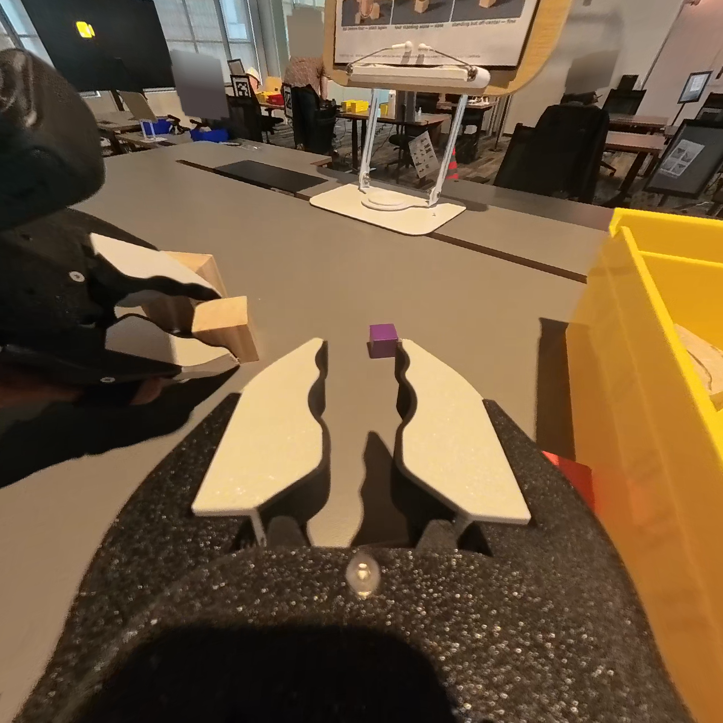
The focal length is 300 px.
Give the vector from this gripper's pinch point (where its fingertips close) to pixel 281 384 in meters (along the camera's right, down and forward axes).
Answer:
(-0.024, 0.018, -0.048)

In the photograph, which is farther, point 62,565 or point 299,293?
point 299,293

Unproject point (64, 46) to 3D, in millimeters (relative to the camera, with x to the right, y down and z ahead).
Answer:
(-3757, -3976, 3833)

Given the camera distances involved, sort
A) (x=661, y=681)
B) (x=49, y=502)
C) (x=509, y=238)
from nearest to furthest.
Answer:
(x=661, y=681) → (x=49, y=502) → (x=509, y=238)

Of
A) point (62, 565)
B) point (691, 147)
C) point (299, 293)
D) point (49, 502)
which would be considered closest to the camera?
point (62, 565)

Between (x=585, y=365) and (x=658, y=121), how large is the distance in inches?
229.10

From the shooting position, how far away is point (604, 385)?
0.557 ft

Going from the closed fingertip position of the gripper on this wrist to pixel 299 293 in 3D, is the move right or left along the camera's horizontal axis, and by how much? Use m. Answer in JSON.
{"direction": "left", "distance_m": 0.064}

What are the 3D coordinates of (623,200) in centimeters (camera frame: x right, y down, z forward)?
(265.0, -163.5, 307.4)

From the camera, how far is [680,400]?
0.105m

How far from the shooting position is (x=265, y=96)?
15.522 ft

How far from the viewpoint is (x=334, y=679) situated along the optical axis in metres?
0.039

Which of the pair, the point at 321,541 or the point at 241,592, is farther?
the point at 321,541

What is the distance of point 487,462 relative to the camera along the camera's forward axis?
0.071 meters

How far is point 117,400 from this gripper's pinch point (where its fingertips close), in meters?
0.153

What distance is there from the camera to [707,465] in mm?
88

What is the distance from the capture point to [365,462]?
18.8 cm

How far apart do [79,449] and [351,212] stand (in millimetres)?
434

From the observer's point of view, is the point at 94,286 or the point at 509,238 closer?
the point at 94,286

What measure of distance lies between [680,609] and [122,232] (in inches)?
12.07

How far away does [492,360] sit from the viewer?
25.2 cm

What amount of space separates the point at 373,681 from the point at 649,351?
6.28 inches

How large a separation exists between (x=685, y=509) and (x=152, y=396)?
9.86 inches

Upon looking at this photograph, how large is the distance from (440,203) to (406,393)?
0.504 metres

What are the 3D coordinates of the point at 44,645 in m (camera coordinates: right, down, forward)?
(-0.134, 0.121, 0.129)

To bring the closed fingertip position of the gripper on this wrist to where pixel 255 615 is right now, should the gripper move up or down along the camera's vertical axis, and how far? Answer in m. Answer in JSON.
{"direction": "down", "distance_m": 0.047}

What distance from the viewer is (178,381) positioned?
23.1cm
